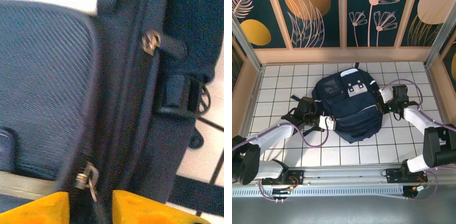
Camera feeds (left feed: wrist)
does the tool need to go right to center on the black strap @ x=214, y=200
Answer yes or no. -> yes
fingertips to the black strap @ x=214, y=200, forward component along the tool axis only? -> That'd be 55 millimetres.
